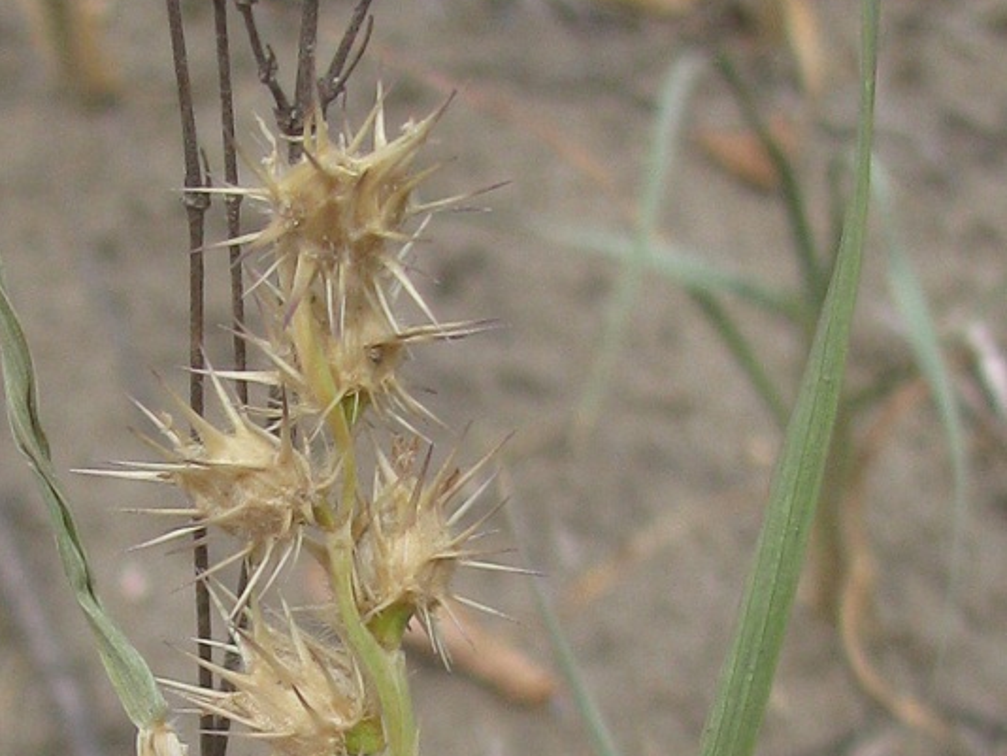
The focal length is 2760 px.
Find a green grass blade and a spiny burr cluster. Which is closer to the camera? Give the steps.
Green grass blade: at (926, 364), depth ~ 21.2 cm
Spiny burr cluster: at (347, 655), depth ~ 12.6 cm
Compare the depths: 12.6 < 21.2
Closer to the camera: spiny burr cluster
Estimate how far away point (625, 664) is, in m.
0.254
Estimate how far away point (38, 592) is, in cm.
25.3
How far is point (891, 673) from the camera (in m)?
0.254
